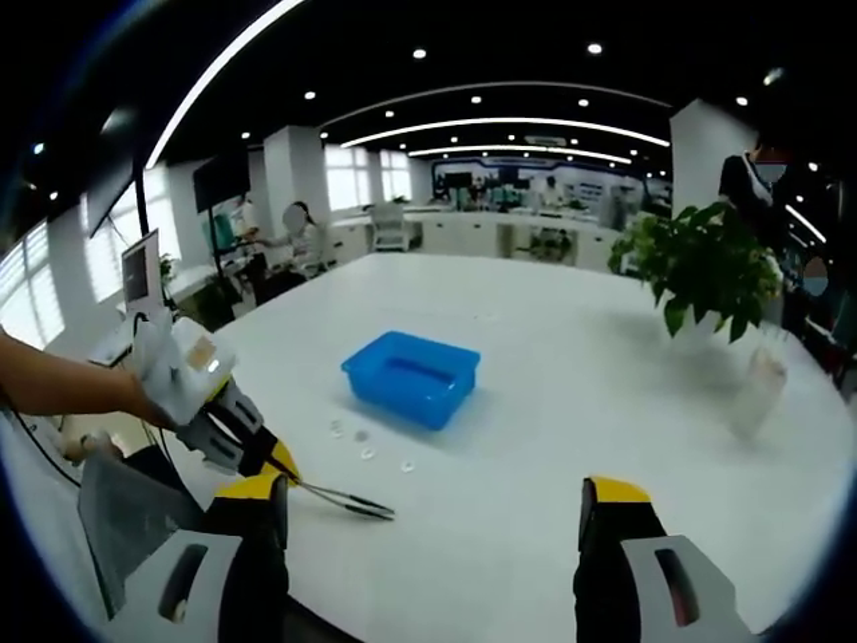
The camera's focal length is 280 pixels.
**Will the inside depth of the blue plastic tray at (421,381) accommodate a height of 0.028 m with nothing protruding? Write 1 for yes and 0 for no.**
1

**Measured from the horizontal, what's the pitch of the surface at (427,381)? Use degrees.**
1 degree

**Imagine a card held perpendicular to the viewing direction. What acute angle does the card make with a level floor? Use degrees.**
64 degrees

